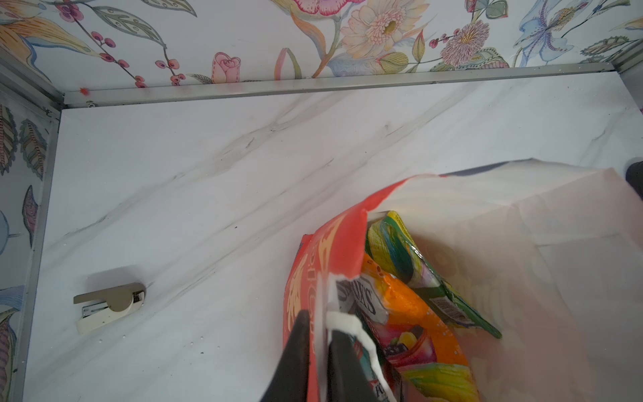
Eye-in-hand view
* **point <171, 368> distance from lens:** 268 mm.
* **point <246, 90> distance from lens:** 388 mm.
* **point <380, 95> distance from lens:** 411 mm.
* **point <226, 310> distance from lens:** 290 mm.
